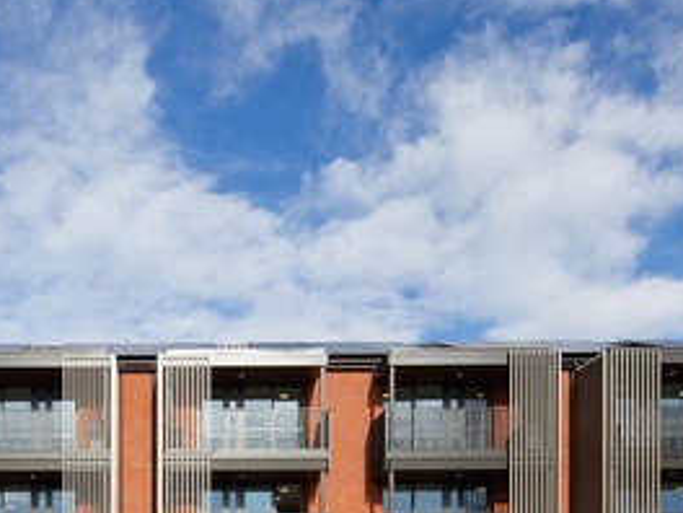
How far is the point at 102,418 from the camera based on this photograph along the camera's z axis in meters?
31.0

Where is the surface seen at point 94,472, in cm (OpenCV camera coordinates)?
(-662, 584, 3057)

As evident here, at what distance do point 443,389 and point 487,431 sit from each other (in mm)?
1835

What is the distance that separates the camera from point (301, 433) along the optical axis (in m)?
32.0

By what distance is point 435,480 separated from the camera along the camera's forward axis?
33.5m

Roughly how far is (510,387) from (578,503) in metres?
4.07

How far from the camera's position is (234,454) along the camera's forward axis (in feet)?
101

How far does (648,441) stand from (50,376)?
639 inches

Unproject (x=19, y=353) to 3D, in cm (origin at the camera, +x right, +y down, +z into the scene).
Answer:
(-869, 263, 3062)

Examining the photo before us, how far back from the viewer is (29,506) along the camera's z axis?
104ft

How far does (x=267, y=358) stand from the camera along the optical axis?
31.2 m

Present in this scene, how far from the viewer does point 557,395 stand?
3246 cm

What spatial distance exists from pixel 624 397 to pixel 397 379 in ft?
19.7

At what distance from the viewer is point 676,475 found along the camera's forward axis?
33.9 metres

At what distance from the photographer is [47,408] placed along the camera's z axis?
31888mm

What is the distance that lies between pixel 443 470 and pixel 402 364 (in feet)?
10.3

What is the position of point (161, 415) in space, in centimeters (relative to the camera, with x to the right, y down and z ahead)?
(-482, 430, 3091)

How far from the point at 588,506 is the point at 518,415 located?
3.20 meters
